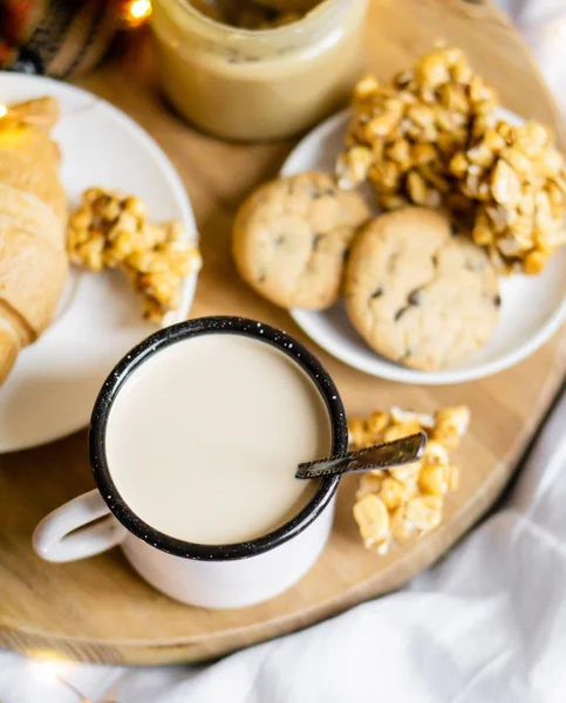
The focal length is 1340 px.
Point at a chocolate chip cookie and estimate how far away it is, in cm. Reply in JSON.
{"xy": [421, 289], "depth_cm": 50.0}
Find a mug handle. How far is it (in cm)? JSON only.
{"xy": [77, 530], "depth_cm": 47.0}
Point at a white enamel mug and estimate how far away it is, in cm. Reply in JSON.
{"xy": [176, 554], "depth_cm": 41.0}
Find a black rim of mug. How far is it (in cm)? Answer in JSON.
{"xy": [182, 335], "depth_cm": 43.3}
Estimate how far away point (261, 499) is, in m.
0.422
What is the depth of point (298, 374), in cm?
43.6
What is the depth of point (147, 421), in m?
0.431
